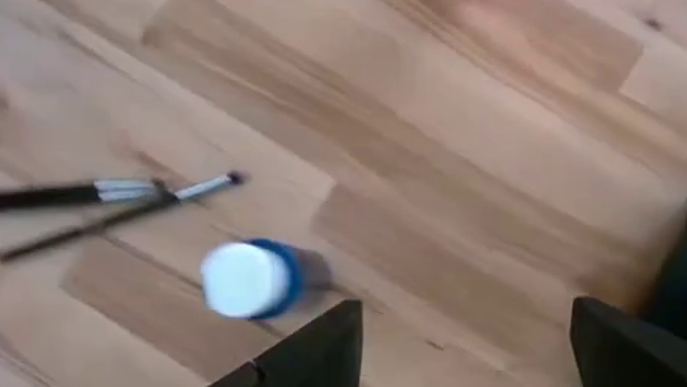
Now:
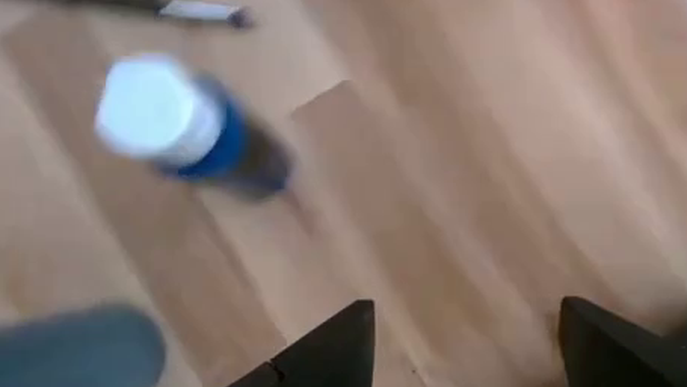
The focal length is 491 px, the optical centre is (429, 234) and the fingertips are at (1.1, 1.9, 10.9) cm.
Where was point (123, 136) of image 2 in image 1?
[234, 310]
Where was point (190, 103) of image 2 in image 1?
[269, 264]
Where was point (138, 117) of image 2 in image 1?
[237, 292]
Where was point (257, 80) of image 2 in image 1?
[270, 216]
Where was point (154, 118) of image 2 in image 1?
[249, 286]
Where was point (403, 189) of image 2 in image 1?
[422, 241]
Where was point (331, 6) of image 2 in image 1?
[296, 135]
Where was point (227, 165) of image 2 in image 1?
[301, 292]
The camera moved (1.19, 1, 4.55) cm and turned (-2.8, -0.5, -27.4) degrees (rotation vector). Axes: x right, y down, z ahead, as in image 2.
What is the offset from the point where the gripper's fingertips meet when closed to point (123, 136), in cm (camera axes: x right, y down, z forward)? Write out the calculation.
Same point in image 1: (234, 310)
Lens distortion: small
Corrected for the turn = (234, 310) rotated by (2.8, 0.5, 27.4) degrees = (232, 190)
Parallax in x = 232 - 123 = 109 px
Pixels from centre = 232 - 429 = -197 px
Depth = (focal length * move right - pixels from centre * move ahead) / parallax = (491 * 1.19 - (-197) * 4.55) / 109 = (584.29 - (-896.35)) / 109 = 1480.64 / 109 = 13.6 cm
Right of the camera = (x - centre x) * depth / focal length = (123 - 429) * 13.6 / 491 = -8.5 cm
Down from the camera = (y - centre y) * depth / focal length = (136 - 234) * 13.6 / 491 = -2.7 cm
From the fingertips = (right, down, depth) - fingertips = (-8.5, -2.7, 13.6) - (1.1, 1.9, 10.9) = (-9.6, -4.6, 2.7) cm
Would closing now pinch that exact spot? no
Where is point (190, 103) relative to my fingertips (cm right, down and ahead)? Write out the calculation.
Same point in image 1: (269, 264)
Lens distortion: small
Corrected for the turn = (269, 264) rotated by (2.8, 0.5, 27.4) degrees = (283, 165)
Parallax in x = 283 - 190 = 93 px
Pixels from centre = 283 - 429 = -146 px
Depth = (focal length * move right - pixels from centre * move ahead) / parallax = (491 * 1.19 - (-146) * 4.55) / 93 = (584.29 - (-664.3)) / 93 = 1248.59 / 93 = 13.4 cm
Right of the camera = (x - centre x) * depth / focal length = (190 - 429) * 13.4 / 491 = -6.5 cm
Down from the camera = (y - centre y) * depth / focal length = (103 - 234) * 13.4 / 491 = -3.6 cm
From the fingertips = (right, down, depth) - fingertips = (-6.5, -3.6, 13.4) - (1.1, 1.9, 10.9) = (-7.6, -5.5, 2.5) cm
Would closing now pinch that exact spot? no
